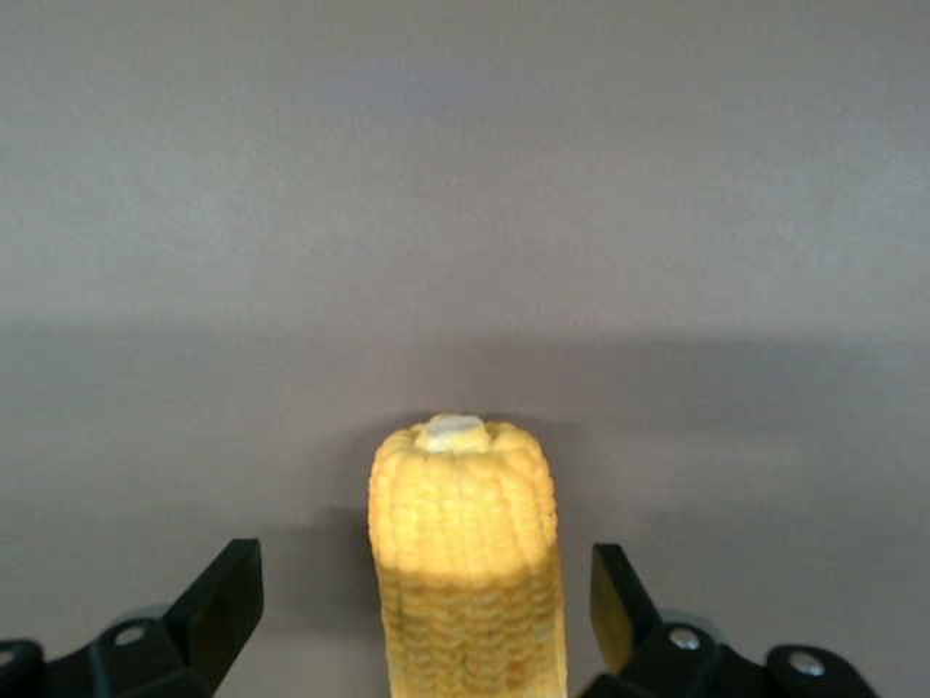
- left/right distance from the fingertips to the bumpy yellow corn located at <465, 567>
[cm] Roughly is fine. Use a full sentence.
- The lateral offset of the bumpy yellow corn located at <465, 567> from the gripper fingertips is 1 cm to the right.
